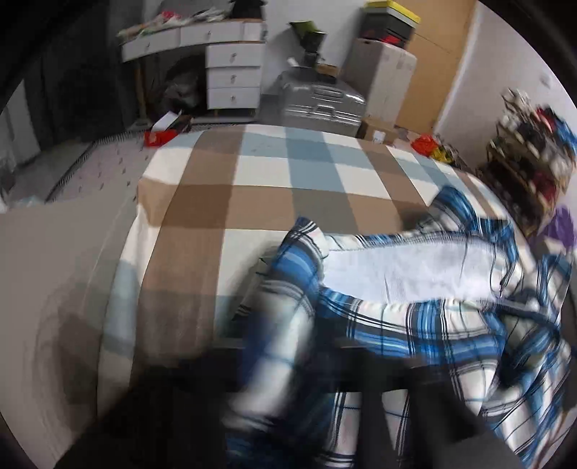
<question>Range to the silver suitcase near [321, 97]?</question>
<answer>990mm.</answer>
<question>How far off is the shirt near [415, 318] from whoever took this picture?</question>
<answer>132mm.</answer>
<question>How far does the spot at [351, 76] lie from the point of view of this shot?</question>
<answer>1244mm.</answer>
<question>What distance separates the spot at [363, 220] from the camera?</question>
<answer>195mm.</answer>
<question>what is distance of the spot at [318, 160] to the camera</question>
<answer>251mm.</answer>
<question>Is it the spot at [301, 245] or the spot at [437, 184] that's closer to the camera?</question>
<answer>The spot at [301, 245].</answer>
